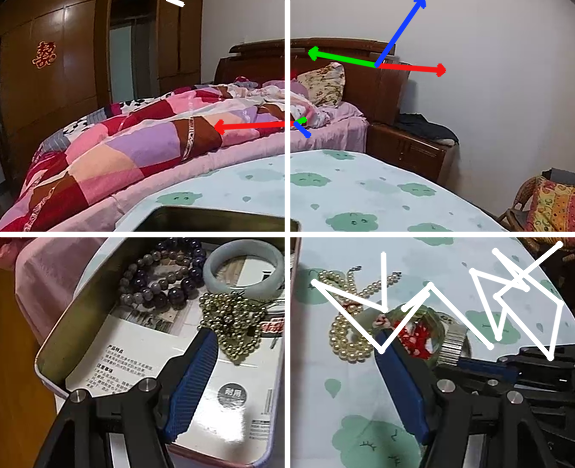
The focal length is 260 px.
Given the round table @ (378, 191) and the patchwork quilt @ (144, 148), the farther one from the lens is the patchwork quilt.
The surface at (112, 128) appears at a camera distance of 33.1 in.
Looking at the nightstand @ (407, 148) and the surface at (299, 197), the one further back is the nightstand @ (407, 148).
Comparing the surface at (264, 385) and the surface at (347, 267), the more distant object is the surface at (347, 267).
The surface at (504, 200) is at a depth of 53.8 in.
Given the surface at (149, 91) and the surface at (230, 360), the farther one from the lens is the surface at (149, 91).
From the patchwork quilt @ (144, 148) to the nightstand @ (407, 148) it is 54.7 in.
